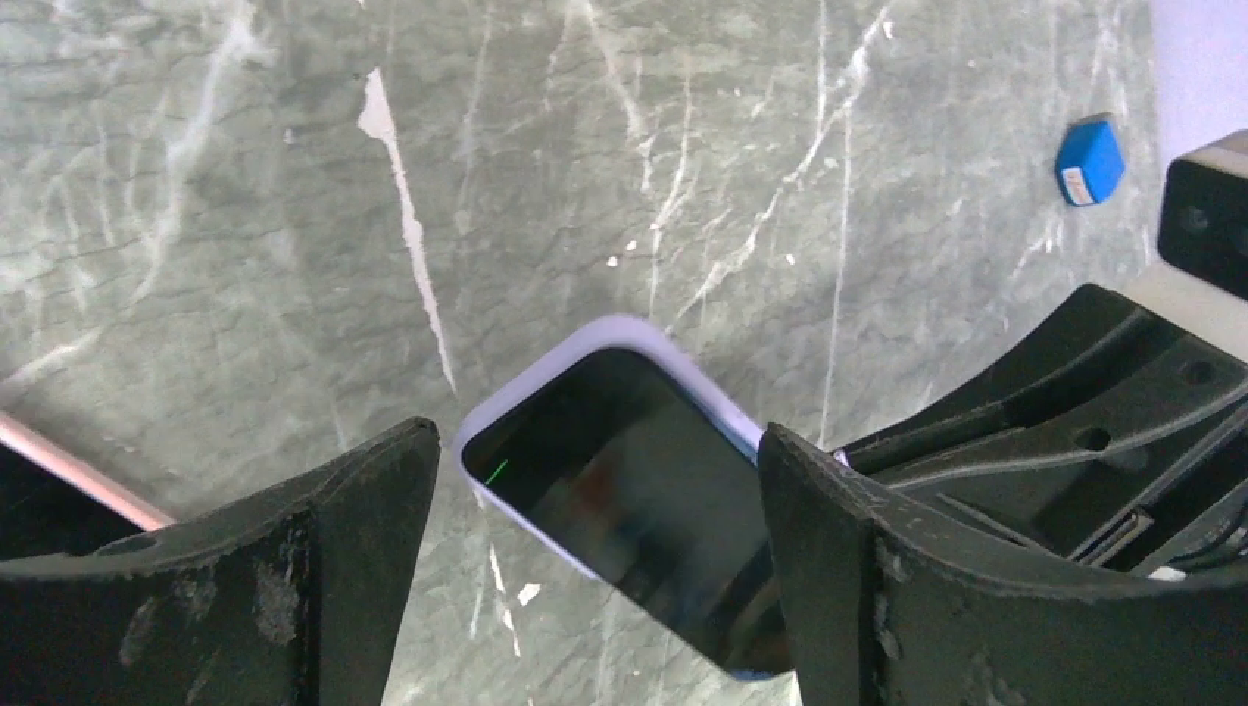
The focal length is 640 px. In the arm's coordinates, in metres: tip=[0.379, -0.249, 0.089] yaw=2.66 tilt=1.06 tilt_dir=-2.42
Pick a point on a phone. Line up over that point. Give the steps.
Phone: at (66, 508)
Where the gripper would land: (482, 419)
Error right in the image ≈ -0.104 m
Error up in the image ≈ -0.019 m
Image right, in the arm's axes = (cos(yaw), sin(yaw)) = (cos(2.66), sin(2.66)) = (-0.886, 0.463)
Image up, in the arm's axes = (-sin(yaw), cos(yaw)) = (-0.463, -0.886)
Move = error right · image right + error up · image up = -0.104 · (-0.886, 0.463) + (-0.019) · (-0.463, -0.886) = (0.101, -0.031) m
Goal = tip + move = (0.379, -0.249) + (0.101, -0.031) = (0.480, -0.280) m
Distance to move = √(0.101² + (-0.031)²) = 0.106 m
Lined up before the move (within 0.02 m)? 0.106 ≥ 0.02, so no
